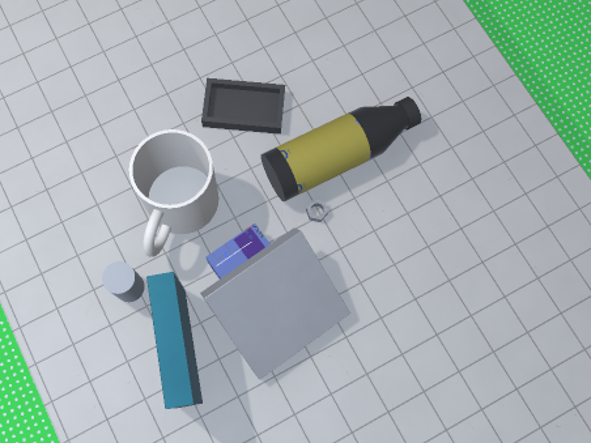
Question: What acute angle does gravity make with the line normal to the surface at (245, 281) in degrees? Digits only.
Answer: 28

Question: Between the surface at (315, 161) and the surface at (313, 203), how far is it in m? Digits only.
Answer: 0.049

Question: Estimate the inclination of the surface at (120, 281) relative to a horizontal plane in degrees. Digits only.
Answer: 0

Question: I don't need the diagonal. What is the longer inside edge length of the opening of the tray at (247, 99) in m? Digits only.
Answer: 0.071

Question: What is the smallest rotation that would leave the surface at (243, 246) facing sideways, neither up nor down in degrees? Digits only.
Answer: 90

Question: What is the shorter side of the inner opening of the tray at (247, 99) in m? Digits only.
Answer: 0.038

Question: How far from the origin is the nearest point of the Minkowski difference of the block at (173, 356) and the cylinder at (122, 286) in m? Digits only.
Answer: 0.018

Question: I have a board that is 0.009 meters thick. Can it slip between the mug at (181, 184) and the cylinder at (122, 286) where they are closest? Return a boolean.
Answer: True

